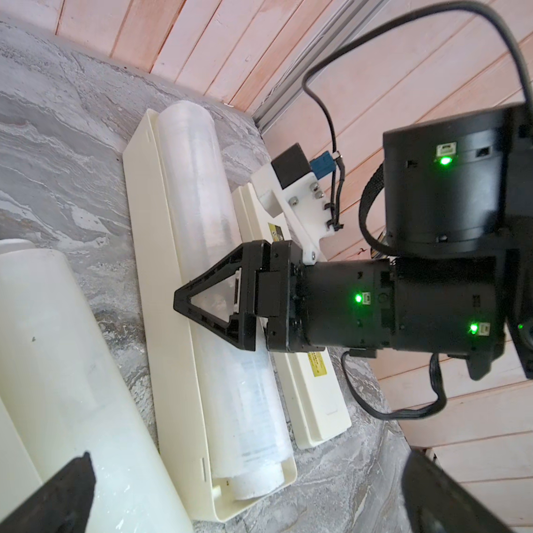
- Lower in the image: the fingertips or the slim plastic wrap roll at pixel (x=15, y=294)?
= The fingertips
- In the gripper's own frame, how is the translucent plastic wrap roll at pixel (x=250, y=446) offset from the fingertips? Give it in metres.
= 0.003 right / 0.104 down / 0.088 forward
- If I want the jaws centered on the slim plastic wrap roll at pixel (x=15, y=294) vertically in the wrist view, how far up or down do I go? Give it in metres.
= 0.010 up
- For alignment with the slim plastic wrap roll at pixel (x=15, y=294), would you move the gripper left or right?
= left
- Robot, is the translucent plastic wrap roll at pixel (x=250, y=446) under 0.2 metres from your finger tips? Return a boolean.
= True
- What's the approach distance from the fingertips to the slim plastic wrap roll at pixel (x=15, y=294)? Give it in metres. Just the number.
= 0.086
